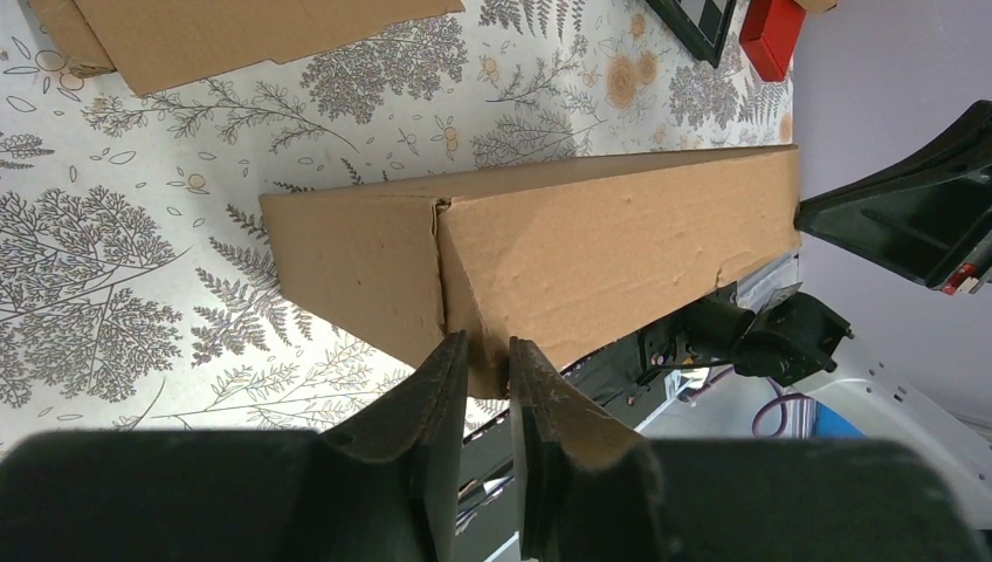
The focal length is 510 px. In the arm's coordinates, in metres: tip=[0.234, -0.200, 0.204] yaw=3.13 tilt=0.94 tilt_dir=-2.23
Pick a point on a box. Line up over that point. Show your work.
Box: at (552, 252)
Where the gripper would land: (483, 346)
Offset right in the image ≈ 0.031 m
Offset up in the image ≈ 0.026 m
Image right, in the arm's axes = (cos(yaw), sin(yaw)) = (cos(3.13), sin(3.13)) = (-1.000, 0.012)
Image up, in the arm's axes = (-sin(yaw), cos(yaw)) = (-0.012, -1.000)
Move = offset right × image right + offset up × image up = 0.031 × (-1.000, 0.012) + 0.026 × (-0.012, -1.000) = (-0.031, -0.026) m
Goal = tip + move = (0.234, -0.200) + (-0.031, -0.026) = (0.203, -0.226) m
Distance to move = √((-0.031)² + (-0.026)²) = 0.040 m
Already lined up (within 0.02 m)? 0.040 ≥ 0.02, so no
